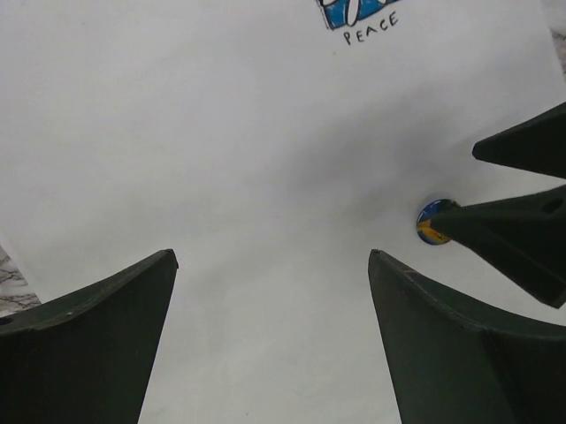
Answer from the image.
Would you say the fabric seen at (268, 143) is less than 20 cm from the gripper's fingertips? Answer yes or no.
Yes.
